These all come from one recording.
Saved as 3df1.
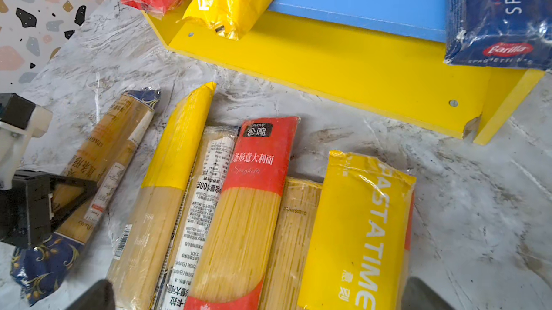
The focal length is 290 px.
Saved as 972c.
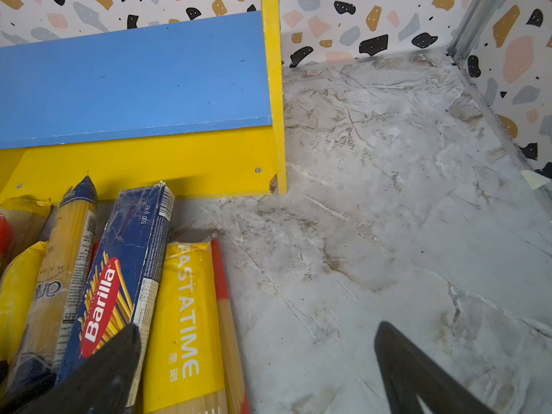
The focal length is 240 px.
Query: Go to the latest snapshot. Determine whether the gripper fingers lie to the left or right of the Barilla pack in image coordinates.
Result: right
